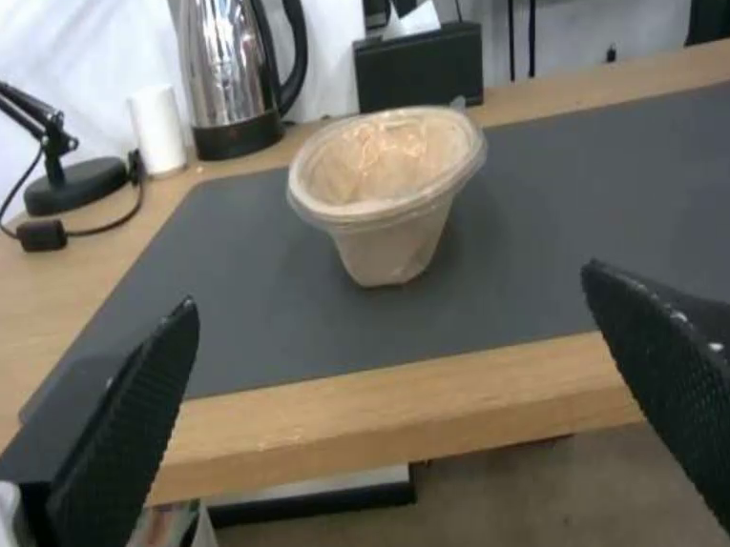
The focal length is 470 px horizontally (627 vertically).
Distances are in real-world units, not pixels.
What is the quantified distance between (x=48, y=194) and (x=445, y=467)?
109.2 cm

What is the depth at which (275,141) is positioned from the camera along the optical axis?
31.52 inches

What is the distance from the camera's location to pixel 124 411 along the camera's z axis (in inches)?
3.31

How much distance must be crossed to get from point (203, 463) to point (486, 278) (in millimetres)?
212

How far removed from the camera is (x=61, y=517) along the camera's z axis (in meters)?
0.07

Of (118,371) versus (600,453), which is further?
(600,453)

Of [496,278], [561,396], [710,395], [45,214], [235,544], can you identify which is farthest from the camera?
[235,544]

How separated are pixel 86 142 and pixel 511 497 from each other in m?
1.19

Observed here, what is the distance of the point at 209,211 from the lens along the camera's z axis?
0.56m

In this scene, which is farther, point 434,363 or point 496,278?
point 496,278

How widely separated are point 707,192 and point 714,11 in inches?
43.14

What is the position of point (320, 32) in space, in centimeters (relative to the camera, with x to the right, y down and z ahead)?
(-8.0, -32.9, 83.6)

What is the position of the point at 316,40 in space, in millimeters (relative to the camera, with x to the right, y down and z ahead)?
(-87, -320, 840)

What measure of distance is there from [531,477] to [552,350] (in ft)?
3.76

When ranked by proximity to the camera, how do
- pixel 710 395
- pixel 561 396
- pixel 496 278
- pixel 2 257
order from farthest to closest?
pixel 2 257
pixel 496 278
pixel 561 396
pixel 710 395

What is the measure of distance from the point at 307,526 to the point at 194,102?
0.89 m

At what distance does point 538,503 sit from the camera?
48.59 inches

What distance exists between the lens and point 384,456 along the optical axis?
24.8 centimetres

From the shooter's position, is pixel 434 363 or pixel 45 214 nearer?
pixel 434 363

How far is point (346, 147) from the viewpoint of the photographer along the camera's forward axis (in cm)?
43.6

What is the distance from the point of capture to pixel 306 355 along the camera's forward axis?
0.995 ft

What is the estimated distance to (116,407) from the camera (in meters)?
0.08

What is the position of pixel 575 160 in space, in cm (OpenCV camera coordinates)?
(22.9, -9.2, 50.6)
